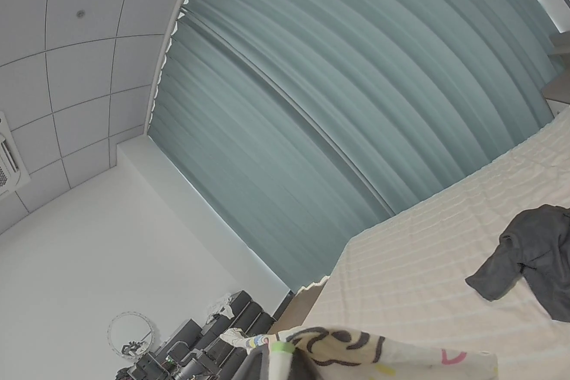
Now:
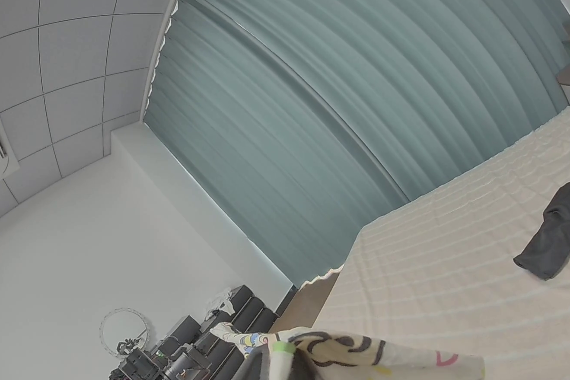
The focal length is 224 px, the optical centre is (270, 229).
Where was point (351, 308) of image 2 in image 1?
[330, 315]
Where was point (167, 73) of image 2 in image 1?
[168, 90]
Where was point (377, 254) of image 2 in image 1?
[358, 266]
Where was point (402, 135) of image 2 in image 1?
[386, 153]
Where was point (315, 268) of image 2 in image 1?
[311, 275]
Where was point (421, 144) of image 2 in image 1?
[405, 161]
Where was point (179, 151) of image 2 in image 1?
[181, 163]
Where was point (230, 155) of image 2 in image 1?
[229, 169]
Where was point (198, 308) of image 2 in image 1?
[200, 312]
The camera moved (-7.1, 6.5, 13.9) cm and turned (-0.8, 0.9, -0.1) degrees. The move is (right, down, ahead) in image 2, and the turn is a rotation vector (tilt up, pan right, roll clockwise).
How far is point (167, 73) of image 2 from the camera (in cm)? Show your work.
In image 1: (168, 90)
Lens distortion: too large to triangulate
Estimated depth ~ 188.5 cm
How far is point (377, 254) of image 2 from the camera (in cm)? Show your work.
In image 1: (358, 266)
Lens distortion: too large to triangulate
Estimated depth ~ 108.4 cm
